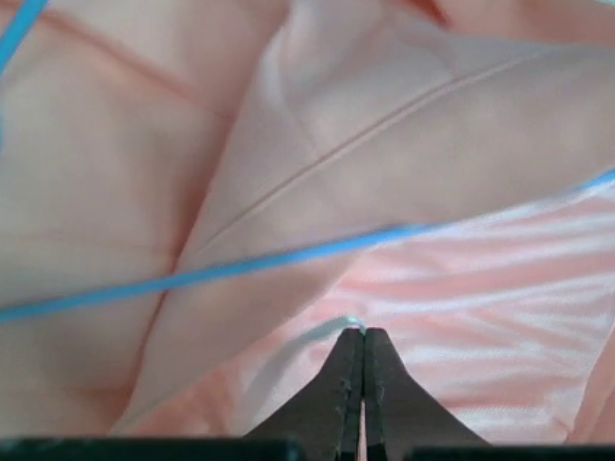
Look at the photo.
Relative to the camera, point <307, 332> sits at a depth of 19 centimeters.
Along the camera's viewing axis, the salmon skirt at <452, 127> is 17 centimeters out.
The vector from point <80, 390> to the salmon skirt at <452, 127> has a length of 16 centimeters.
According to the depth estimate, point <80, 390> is 21 centimeters from the camera.
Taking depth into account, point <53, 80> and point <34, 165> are 3 centimeters apart.
